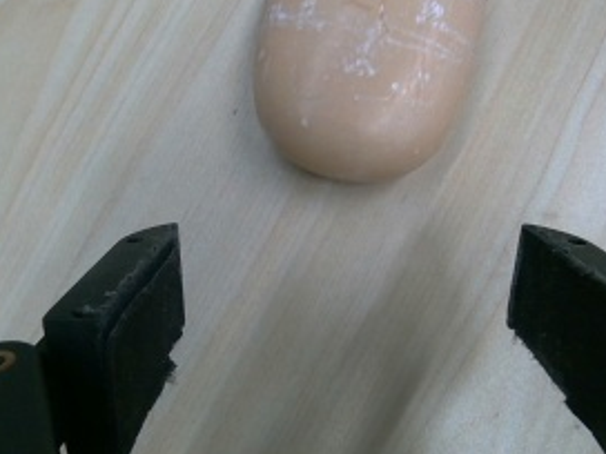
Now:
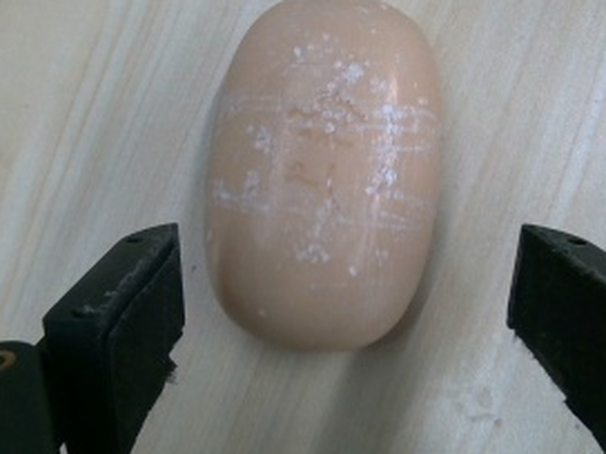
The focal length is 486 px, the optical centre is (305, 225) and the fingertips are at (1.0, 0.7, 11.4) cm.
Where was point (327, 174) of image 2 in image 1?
[380, 1]
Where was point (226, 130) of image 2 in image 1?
out of view
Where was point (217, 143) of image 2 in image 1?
out of view
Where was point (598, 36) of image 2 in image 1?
out of view
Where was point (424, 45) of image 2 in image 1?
out of view
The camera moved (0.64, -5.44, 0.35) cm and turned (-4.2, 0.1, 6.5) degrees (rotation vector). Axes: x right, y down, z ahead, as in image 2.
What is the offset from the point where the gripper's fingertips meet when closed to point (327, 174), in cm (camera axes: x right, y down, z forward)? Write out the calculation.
Match in image 1: (380, 1)
Lens distortion: small
Without the rotation = (380, 1) rotated by (4.2, -0.1, -6.5) degrees = (353, -51)
Disparity in y = -51 − 174 = -225 px
Pixels from centre = -51 − 225 = -276 px
Depth = (focal length × move down − pixels from centre × move ahead) ÷ disparity = (486 × (-5.44) − (-276) × 0.35) ÷ (-225) = (-2643.84 − (-96.6)) ÷ (-225) = -2547.24 ÷ (-225) = 11.3 cm
Right of the camera = (x − centre x) × depth ÷ focal length = (327 − 305) × 11.3 ÷ 486 = 0.5 cm
Down from the camera = (y − centre y) × depth ÷ focal length = (174 − 225) × 11.3 ÷ 486 = -1.2 cm
Offset = (right, down, depth) − fingertips = (0.5, -1.2, 11.3) − (1.0, 0.7, 11.4) = (-0.5, -1.9, -0.1) cm
Between the fingers? no
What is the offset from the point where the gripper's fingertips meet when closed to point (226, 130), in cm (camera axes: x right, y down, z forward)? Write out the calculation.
Match in image 1: out of view, so can't triangulate
Estimated depth ≈ 11.9 cm
Right of the camera = (x − centre x) × depth ÷ focal length = (226 − 305) × 11.9 ÷ 486 = -1.9 cm
Down from the camera = (y − centre y) × depth ÷ focal length = (130 − 225) × 11.9 ÷ 486 = -2.3 cm
Offset = (right, down, depth) − fingertips = (-1.9, -2.3, 11.9) − (1.0, 0.7, 11.4) = (-2.9, -3.0, 0.5) cm
Between the fingers? no
